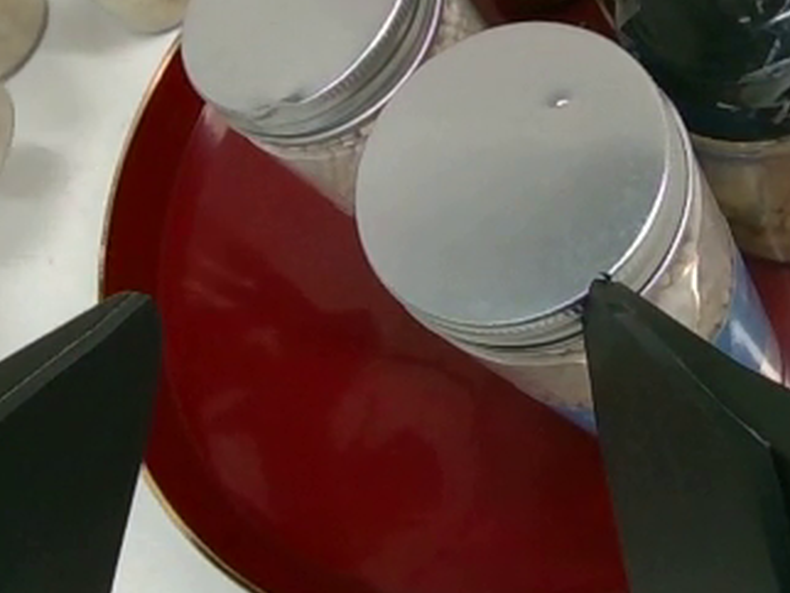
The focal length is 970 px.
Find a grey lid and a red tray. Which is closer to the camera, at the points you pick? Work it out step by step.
Grey lid: at (526, 165), depth: about 16.1 cm
Red tray: at (344, 464), depth: about 32.1 cm
Compare the depths: 16.1 < 32.1
Answer: grey lid
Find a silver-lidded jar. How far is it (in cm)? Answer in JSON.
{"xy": [325, 3], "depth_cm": 19.6}
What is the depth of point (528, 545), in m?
0.283
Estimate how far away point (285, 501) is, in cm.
32.5
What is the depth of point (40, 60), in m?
0.490
